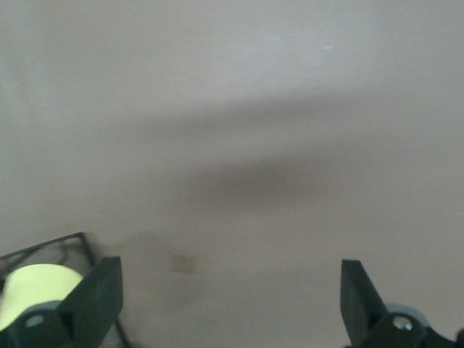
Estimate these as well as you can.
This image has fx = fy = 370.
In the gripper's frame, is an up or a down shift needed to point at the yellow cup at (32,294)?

down

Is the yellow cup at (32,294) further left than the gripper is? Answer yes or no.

yes

